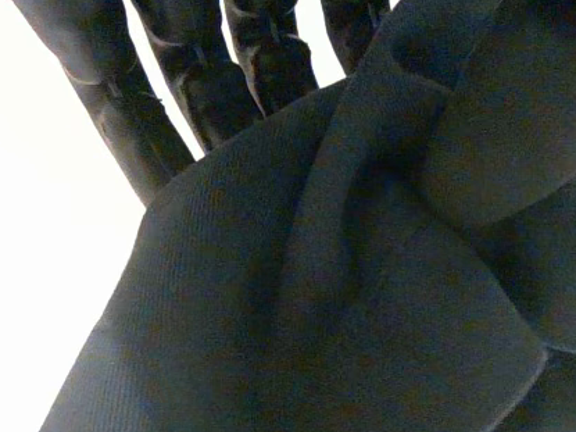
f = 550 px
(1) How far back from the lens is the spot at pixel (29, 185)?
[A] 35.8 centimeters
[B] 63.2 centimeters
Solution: B
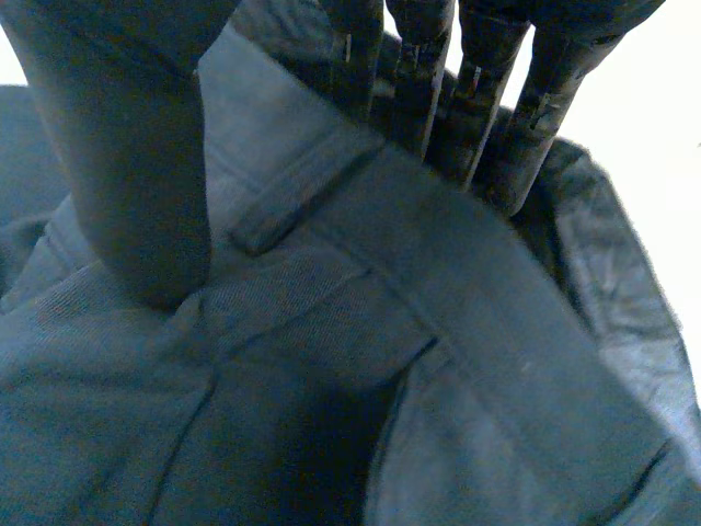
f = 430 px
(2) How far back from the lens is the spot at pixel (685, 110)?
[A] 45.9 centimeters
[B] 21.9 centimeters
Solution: A
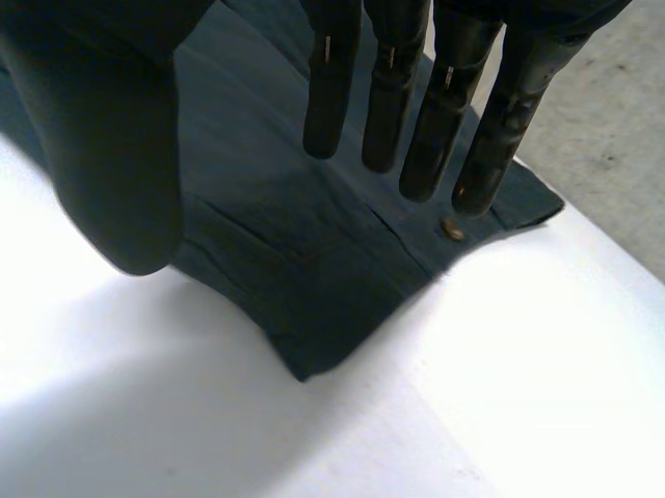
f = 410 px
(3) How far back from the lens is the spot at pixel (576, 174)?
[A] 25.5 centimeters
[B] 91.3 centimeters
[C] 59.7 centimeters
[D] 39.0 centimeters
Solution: C
